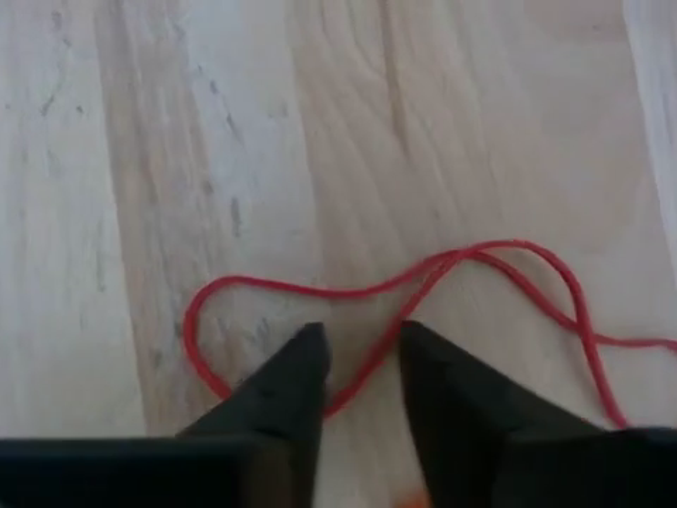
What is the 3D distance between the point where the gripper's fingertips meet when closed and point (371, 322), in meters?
0.015

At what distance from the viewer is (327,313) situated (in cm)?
9.4

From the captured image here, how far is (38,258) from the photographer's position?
0.084 meters

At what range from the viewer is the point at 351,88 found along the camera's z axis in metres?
0.095

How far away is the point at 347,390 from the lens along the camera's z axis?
0.311ft

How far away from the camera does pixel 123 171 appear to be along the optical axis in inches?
3.43

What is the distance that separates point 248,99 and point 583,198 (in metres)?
0.076

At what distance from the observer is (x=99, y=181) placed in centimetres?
8.6

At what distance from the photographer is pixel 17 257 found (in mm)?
83

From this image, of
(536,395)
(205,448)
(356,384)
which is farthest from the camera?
(356,384)

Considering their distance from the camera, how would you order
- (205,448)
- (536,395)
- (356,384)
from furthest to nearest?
(356,384) → (536,395) → (205,448)

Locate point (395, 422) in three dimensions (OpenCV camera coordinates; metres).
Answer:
(0.012, 0.036, 0.096)

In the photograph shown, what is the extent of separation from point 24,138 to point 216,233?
4.1 cm

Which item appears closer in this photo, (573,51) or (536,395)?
(536,395)

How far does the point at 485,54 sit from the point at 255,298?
7.2 centimetres

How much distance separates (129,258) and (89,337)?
0.017 meters

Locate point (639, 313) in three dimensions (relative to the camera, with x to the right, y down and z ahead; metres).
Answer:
(0.068, 0.014, 0.106)

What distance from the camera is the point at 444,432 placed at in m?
0.077

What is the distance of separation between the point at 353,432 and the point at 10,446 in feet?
0.231

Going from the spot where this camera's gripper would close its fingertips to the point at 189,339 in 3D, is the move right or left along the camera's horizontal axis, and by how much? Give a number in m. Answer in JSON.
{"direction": "left", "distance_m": 0.034}

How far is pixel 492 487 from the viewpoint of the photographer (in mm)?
61

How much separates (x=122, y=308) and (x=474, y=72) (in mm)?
88

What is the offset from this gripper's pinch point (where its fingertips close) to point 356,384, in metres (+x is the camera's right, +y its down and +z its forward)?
(-0.001, 0.007, -0.015)

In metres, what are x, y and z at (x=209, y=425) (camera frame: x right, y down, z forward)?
(-0.017, 0.023, 0.060)

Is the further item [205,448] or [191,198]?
[191,198]

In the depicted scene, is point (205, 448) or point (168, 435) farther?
point (168, 435)
